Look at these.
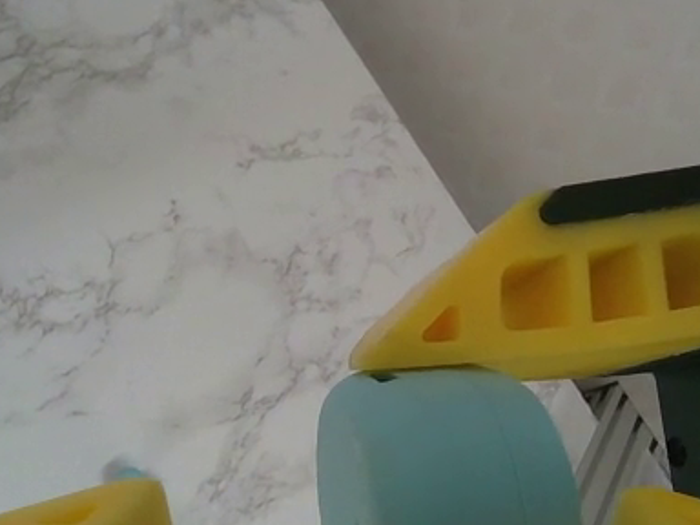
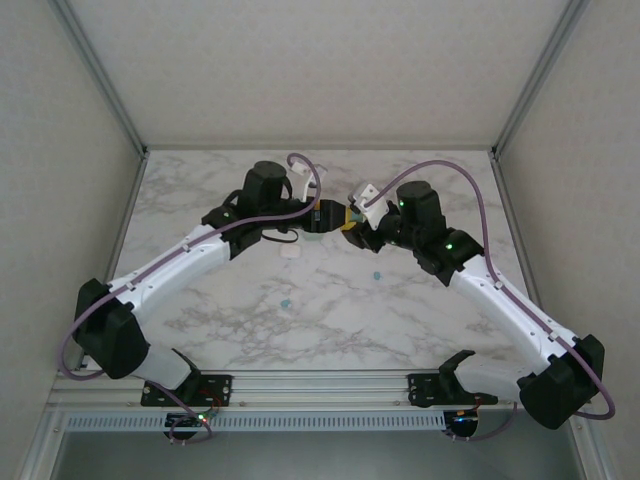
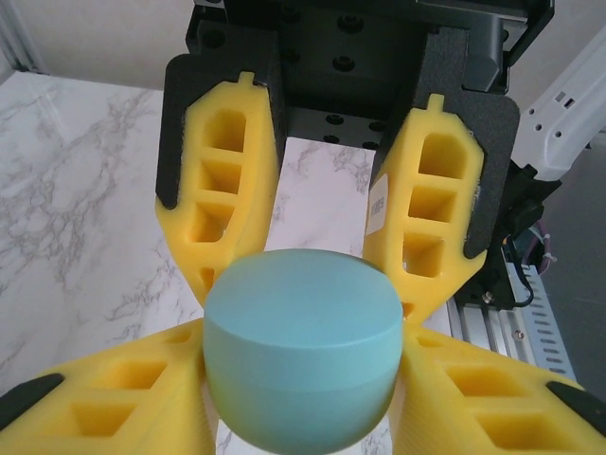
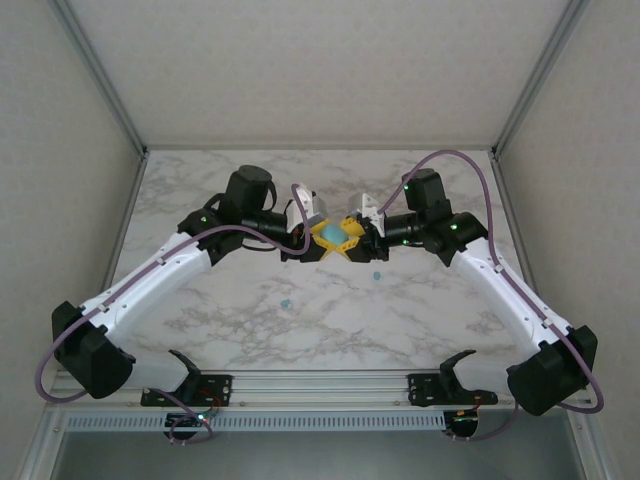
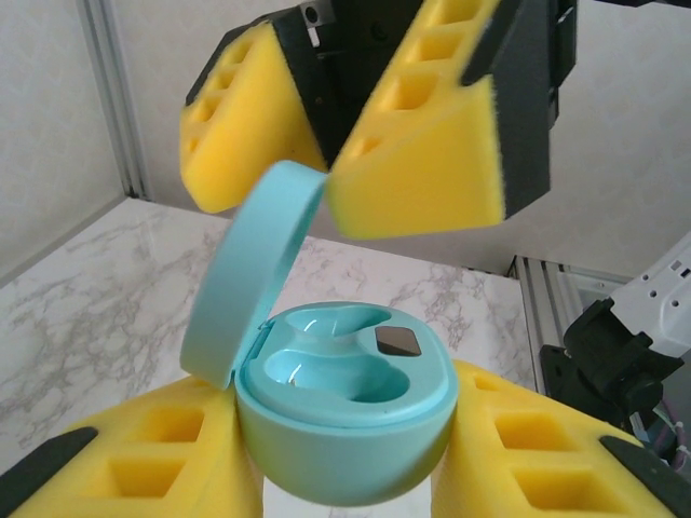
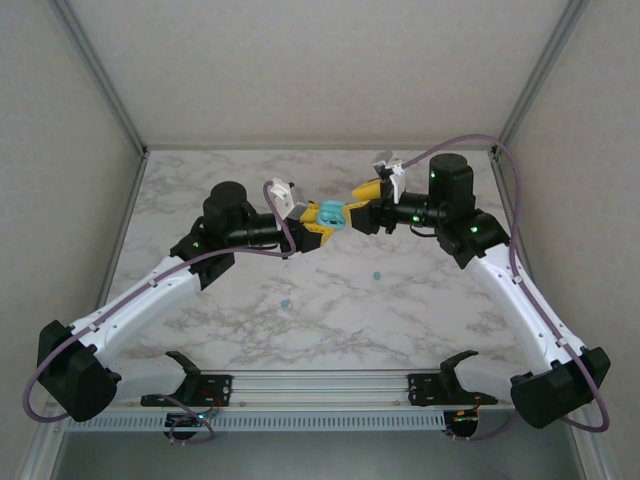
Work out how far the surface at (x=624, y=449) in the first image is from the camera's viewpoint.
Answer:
~67 centimeters
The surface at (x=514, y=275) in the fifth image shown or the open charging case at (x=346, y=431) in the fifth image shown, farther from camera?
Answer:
The surface at (x=514, y=275) in the fifth image shown
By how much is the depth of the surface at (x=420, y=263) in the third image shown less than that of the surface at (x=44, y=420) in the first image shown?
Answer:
24 centimeters
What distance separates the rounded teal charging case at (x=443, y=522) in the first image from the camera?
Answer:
~8 centimeters
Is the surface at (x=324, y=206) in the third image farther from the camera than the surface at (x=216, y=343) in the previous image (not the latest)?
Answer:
Yep
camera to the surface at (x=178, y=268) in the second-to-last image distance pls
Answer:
~63 centimeters
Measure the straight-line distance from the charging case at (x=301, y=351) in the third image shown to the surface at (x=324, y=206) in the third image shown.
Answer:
~46 centimeters
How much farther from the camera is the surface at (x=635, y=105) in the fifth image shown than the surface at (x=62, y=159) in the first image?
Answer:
16 centimeters
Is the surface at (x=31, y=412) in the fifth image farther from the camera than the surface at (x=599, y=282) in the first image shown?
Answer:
Yep
